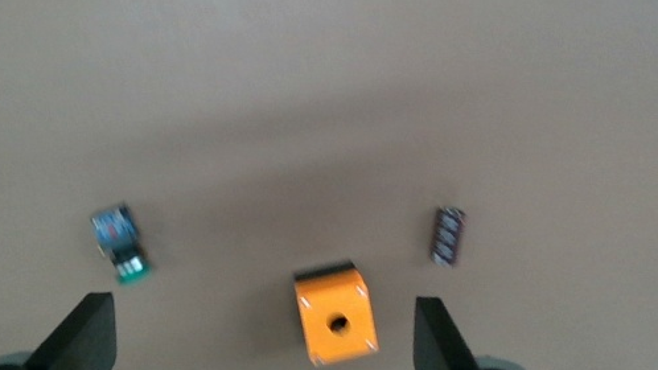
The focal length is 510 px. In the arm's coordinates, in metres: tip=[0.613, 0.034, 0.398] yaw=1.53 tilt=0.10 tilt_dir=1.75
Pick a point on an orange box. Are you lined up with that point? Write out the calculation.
Orange box: at (333, 296)
Spot straight below the gripper: (255, 143)
Gap right in the picture ≈ 0.078 m
Gap up in the picture ≈ -0.154 m
Picture right, in the arm's axes = (cos(yaw), sin(yaw)) = (cos(1.53), sin(1.53)) = (0.041, 0.999)
Picture up, in the arm's axes = (-sin(yaw), cos(yaw)) = (-0.999, 0.041)
Move = gap right × picture right + gap up × picture up = 0.078 × (0.041, 0.999) + (-0.154) × (-0.999, 0.041) = (0.157, 0.072) m
New position = tip + move = (0.613, 0.034) + (0.157, 0.072) = (0.770, 0.106) m
Distance to move = √(0.157² + 0.072²) = 0.173 m
Lined up (within 0.02 m)? 0.173 ≥ 0.02, so no
